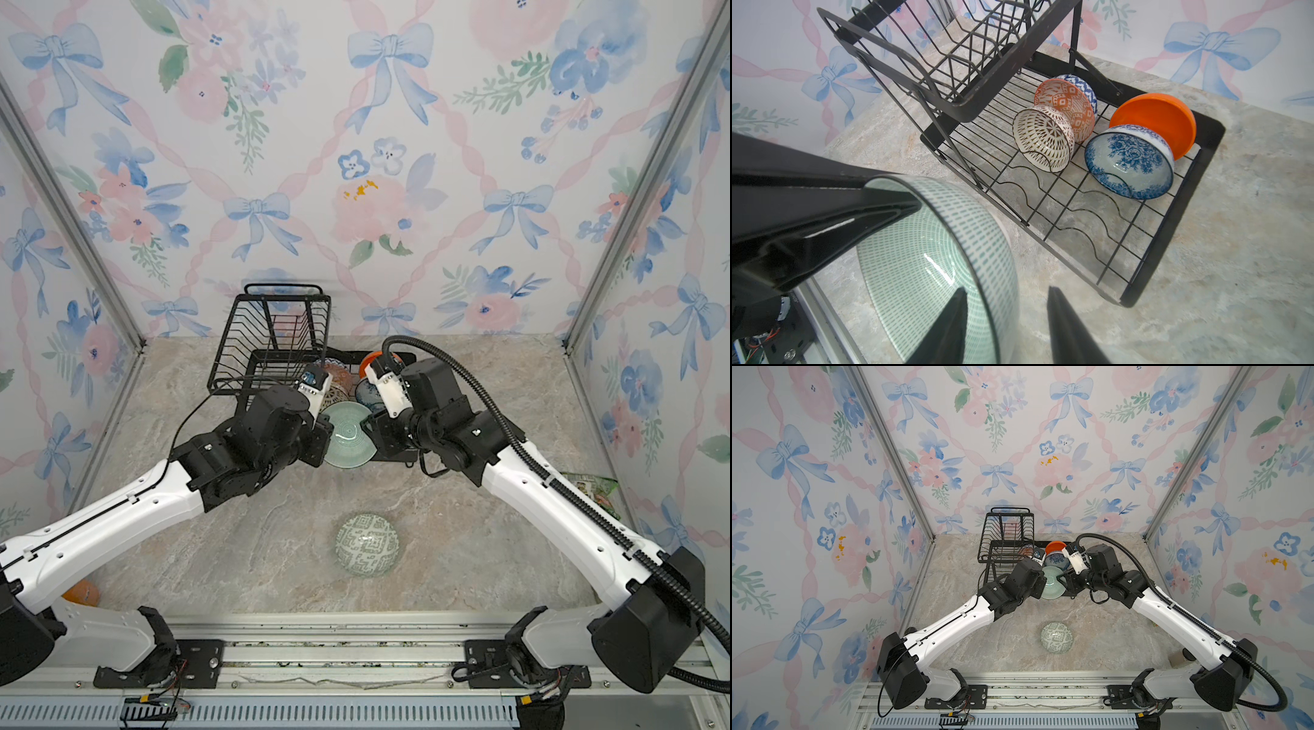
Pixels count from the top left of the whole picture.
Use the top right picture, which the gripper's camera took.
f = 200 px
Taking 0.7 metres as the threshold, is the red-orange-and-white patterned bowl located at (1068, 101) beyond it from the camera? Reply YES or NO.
NO
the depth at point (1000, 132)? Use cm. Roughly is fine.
approx. 44 centimetres
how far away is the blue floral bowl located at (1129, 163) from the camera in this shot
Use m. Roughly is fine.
approx. 0.33 metres
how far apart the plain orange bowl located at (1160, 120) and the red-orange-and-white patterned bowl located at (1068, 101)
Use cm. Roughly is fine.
approx. 15 centimetres
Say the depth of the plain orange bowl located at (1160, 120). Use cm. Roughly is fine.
approx. 30 centimetres
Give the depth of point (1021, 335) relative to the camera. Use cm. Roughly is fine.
approx. 30 centimetres
